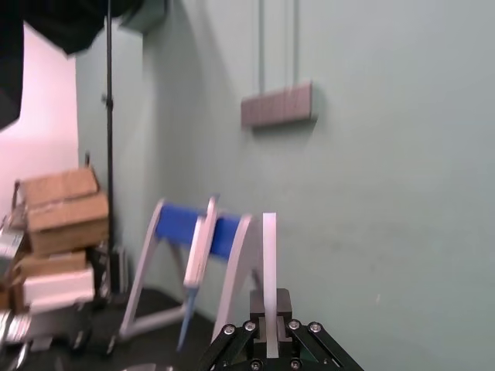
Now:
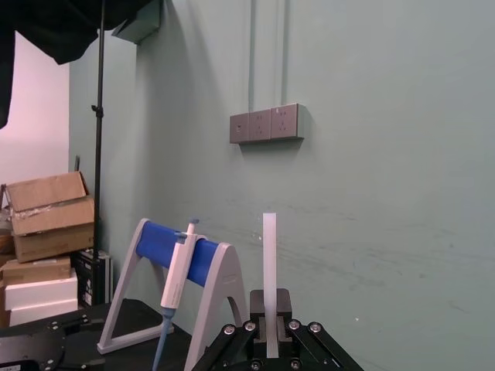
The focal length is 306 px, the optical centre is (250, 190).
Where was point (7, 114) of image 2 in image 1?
[19, 108]
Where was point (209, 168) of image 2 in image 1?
[222, 155]
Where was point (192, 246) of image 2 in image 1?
[214, 222]
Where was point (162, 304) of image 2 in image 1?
[185, 284]
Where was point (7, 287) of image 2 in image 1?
[25, 281]
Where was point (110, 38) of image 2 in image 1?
[117, 29]
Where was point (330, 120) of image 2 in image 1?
[345, 97]
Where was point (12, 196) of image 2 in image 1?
[26, 193]
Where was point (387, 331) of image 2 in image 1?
[410, 308]
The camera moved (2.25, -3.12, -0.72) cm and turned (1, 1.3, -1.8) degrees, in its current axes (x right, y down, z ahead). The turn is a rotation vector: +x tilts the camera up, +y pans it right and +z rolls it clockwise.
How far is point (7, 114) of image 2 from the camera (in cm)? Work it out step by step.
In image 1: (19, 108)
Lens distortion: small
With the camera's turn undone = (19, 108) rotated by (-1, -1.3, 1.8) degrees = (12, 105)
Disparity in y = 105 - 114 = -9 px, too small to triangulate
Depth by eye ≈ 109.9 cm
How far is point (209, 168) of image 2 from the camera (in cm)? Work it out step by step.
In image 1: (222, 155)
Lens distortion: small
With the camera's turn undone = (222, 155) rotated by (-1, -1.3, 1.8) degrees = (216, 159)
Disparity in y = 159 - 168 = -9 px, too small to triangulate
Depth by eye ≈ 109.0 cm
